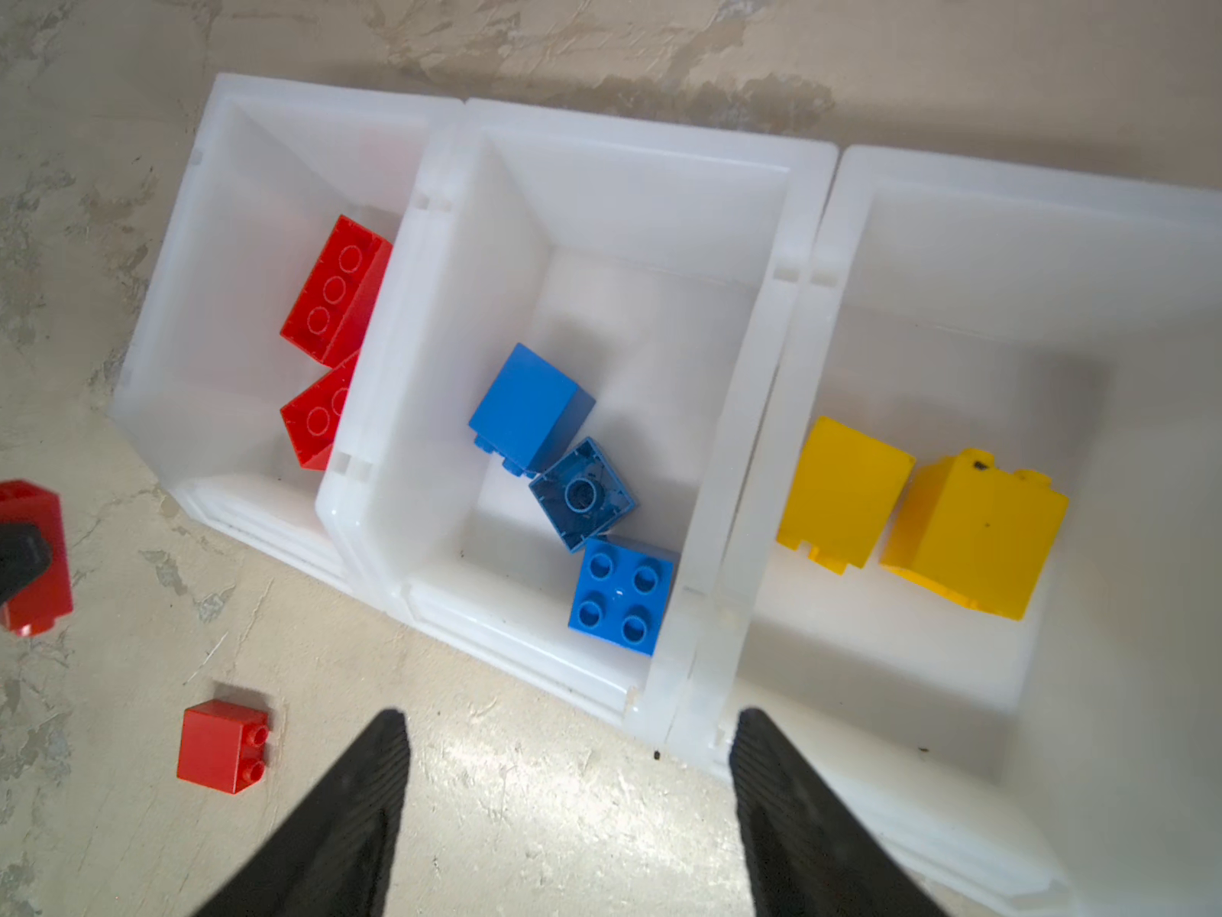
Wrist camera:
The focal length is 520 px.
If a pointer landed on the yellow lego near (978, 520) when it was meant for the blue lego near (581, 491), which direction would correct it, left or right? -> Left
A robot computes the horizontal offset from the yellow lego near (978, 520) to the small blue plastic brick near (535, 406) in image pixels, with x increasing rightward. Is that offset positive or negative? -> Negative
